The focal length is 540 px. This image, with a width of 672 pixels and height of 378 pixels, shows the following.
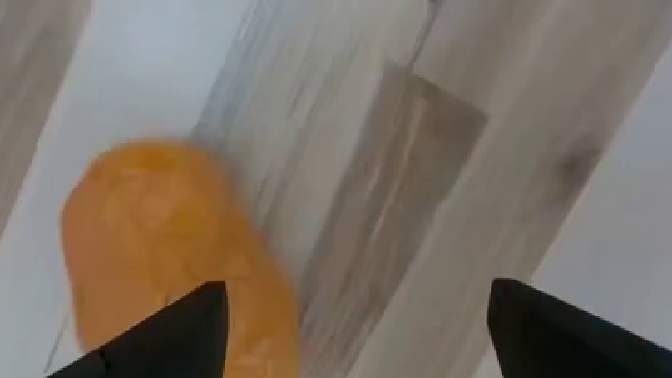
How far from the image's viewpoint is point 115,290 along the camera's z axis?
0.14 metres

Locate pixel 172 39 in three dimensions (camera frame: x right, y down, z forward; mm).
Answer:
(-53, -48, 172)

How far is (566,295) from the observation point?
0.20 metres

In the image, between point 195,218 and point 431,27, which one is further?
point 431,27

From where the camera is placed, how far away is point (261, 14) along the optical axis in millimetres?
174

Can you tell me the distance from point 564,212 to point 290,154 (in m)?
0.10

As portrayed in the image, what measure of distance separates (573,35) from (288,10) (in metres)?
0.10

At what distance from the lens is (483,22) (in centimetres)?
18.2

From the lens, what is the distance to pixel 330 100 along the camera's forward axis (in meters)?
0.18

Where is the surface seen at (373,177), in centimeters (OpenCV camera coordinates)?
(1.3, -0.4, 18.8)

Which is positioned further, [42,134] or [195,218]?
[42,134]

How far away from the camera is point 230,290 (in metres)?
0.14

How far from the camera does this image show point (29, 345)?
18.6cm

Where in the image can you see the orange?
(178,282)

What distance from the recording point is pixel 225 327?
0.10m

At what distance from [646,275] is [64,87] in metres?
0.22

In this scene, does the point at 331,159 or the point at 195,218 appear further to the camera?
the point at 331,159

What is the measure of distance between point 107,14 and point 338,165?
0.292 feet
